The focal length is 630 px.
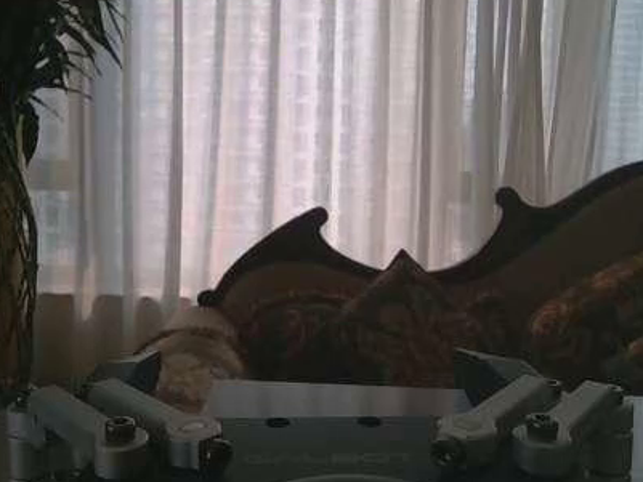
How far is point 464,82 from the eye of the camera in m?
2.442

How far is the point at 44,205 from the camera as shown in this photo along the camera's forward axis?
2.428 metres

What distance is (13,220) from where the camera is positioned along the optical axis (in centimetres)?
179.6

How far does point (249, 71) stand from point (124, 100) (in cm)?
50.0

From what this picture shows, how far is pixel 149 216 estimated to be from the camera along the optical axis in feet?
8.017

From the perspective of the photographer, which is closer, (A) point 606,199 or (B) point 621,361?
(B) point 621,361

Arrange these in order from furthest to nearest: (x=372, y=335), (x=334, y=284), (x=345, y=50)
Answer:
(x=345, y=50)
(x=334, y=284)
(x=372, y=335)

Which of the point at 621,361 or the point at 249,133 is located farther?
the point at 249,133

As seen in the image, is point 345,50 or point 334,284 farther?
point 345,50

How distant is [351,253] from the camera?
2493mm

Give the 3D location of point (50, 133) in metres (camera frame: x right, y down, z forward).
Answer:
(-1.070, -0.425, 2.406)

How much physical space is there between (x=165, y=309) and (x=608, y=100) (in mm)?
1909

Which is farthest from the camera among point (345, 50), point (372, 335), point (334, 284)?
point (345, 50)

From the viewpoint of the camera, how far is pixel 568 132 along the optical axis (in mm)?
2499

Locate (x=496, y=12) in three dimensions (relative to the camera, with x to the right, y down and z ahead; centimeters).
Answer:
(66.2, -87.4, 241.3)

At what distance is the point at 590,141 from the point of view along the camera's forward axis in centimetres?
250.9

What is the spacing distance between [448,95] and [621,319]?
44.98 inches

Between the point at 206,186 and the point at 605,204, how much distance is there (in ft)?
4.569

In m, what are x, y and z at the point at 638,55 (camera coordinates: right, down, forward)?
(1.221, -0.720, 2.483)

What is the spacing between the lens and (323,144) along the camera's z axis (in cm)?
244.3

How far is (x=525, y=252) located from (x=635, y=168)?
39.3 cm

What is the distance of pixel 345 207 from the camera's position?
2.478m

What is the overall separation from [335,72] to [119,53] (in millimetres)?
832
